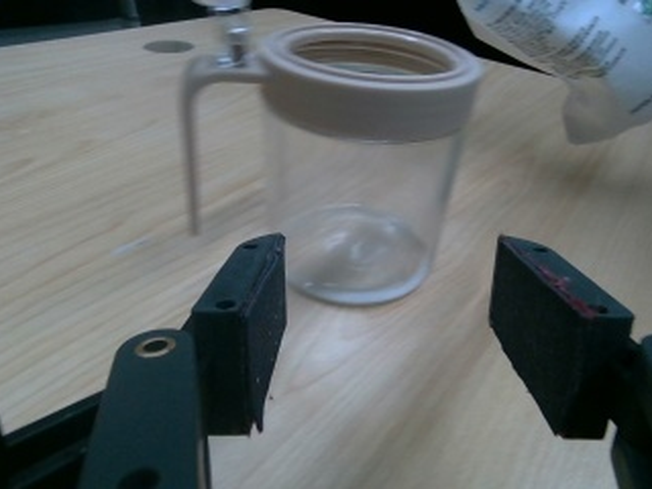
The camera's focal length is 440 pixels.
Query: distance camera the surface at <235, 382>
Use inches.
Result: 3.0 in
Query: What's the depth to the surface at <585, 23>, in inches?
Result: 12.2 in
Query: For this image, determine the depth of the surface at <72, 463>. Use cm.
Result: 6.3 cm
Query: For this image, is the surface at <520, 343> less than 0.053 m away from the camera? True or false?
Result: false
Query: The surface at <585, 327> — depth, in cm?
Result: 7.0 cm
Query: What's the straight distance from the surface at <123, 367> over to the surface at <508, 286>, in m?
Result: 0.078 m
